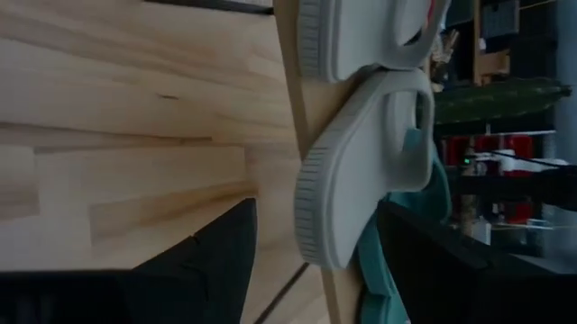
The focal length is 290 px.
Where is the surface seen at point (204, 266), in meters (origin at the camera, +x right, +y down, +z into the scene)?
(-0.018, 0.021, 0.060)

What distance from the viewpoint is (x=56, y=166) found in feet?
0.698

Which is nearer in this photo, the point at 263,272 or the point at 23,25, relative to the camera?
the point at 23,25

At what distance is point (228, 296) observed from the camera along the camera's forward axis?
7.4 cm

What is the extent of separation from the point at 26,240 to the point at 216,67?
23.6cm

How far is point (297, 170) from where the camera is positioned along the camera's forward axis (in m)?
0.481

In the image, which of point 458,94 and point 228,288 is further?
point 458,94

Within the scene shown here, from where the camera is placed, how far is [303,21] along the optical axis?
183 mm

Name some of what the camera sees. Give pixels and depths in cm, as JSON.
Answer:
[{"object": "grey slides", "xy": [361, 171], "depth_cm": 23.5}]

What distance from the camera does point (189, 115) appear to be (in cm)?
30.9

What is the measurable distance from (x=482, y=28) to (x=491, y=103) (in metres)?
4.777

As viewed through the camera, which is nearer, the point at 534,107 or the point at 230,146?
the point at 230,146

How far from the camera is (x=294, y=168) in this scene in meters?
0.473

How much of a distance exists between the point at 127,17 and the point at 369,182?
0.256 metres

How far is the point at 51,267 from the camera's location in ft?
0.689

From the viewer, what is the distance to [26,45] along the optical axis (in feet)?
0.655

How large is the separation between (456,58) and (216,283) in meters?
5.176

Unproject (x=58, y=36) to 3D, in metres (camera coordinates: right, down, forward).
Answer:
(-0.172, -0.095, 0.214)
